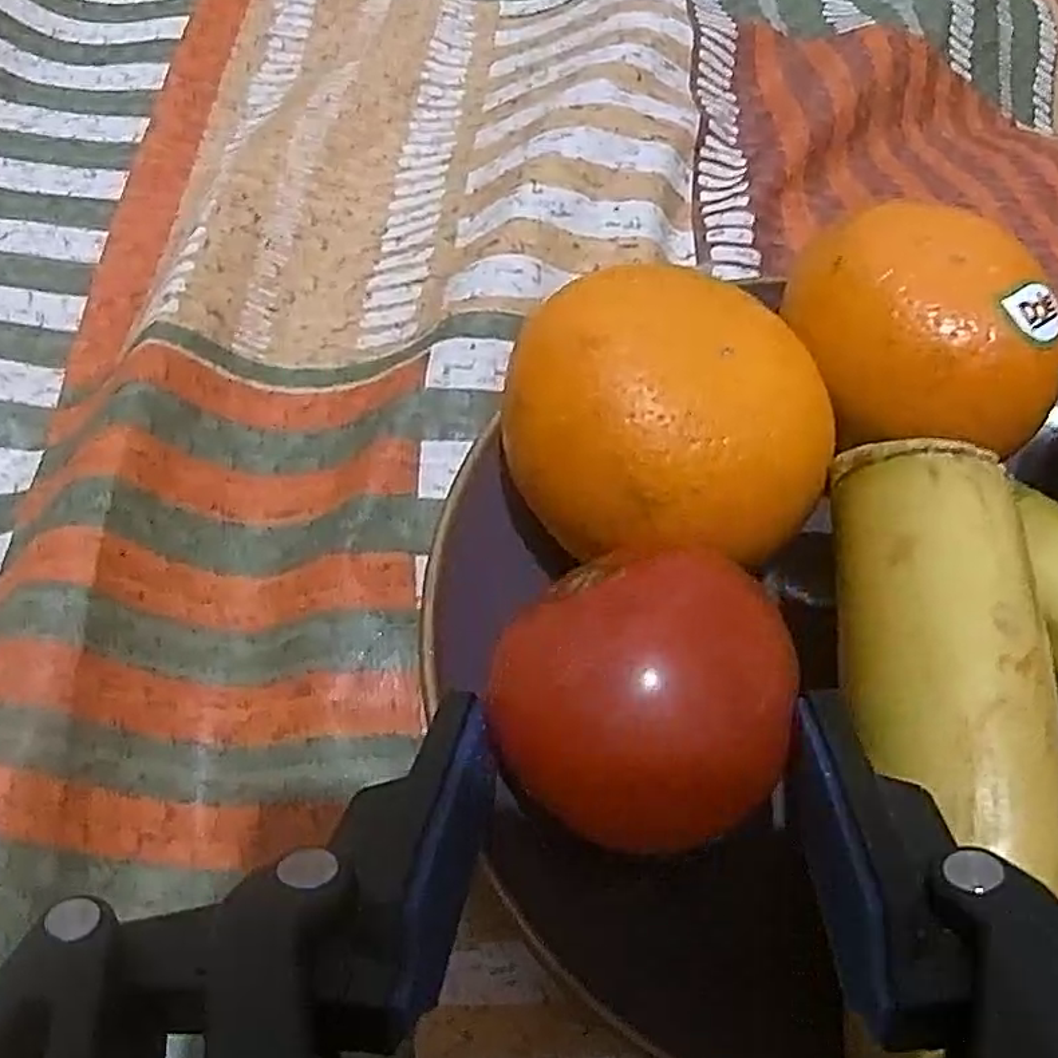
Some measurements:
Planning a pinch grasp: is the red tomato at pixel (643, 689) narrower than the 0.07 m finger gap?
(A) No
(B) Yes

B

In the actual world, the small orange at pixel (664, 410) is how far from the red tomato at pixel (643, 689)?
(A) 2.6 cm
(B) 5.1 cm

B

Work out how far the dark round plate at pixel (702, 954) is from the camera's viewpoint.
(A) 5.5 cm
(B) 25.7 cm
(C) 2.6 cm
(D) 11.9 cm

D

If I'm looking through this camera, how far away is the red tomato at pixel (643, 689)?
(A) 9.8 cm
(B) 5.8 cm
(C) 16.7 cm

A

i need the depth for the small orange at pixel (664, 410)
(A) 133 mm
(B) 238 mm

A

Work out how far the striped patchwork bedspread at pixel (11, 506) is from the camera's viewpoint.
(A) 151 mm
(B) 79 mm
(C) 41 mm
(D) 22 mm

A

